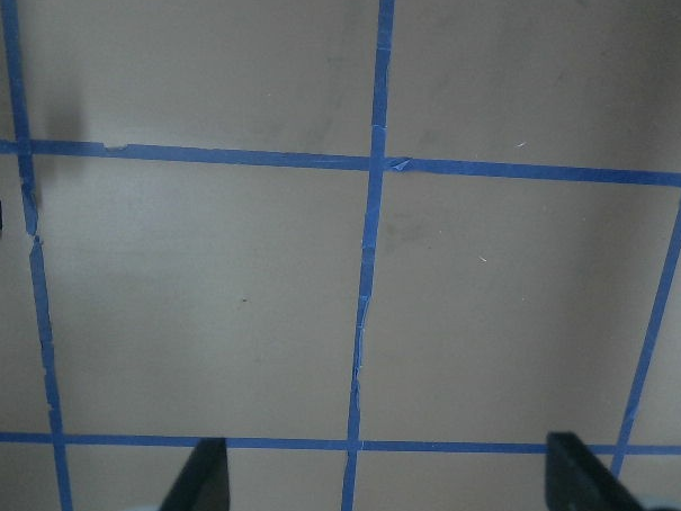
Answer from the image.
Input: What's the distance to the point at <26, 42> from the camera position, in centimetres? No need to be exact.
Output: The depth is 34 centimetres.
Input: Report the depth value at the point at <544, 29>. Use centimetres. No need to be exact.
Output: 35 centimetres.
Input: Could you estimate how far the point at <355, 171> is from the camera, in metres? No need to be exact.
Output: 0.37 metres.
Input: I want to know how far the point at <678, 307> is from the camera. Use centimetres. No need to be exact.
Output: 41 centimetres, roughly.
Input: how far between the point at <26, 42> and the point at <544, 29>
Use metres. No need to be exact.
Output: About 0.34 metres.
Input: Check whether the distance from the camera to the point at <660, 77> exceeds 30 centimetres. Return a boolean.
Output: true
